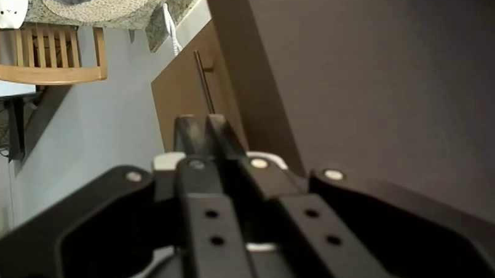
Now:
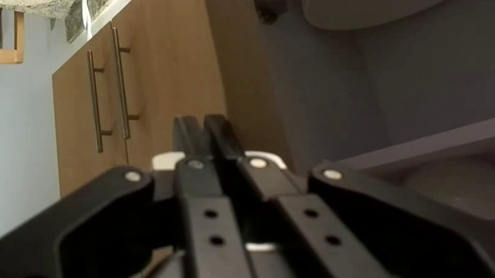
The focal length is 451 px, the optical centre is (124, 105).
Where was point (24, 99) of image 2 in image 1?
[109, 115]
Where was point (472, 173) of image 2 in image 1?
out of view
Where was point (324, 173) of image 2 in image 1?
on the gripper
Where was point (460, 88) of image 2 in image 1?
out of view
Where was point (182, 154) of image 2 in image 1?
on the gripper
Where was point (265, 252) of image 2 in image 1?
on the gripper
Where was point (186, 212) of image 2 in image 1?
on the gripper
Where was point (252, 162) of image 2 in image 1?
on the gripper
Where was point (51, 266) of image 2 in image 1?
on the gripper
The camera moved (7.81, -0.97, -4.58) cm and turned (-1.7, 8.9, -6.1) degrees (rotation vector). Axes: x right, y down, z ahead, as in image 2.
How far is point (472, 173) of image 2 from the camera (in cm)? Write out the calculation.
In image 1: out of view, so can't triangulate
Depth by eye: about 53.4 cm
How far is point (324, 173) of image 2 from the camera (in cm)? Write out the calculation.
In image 1: it moves with the camera, so can't triangulate
Depth by eye: about 12.4 cm
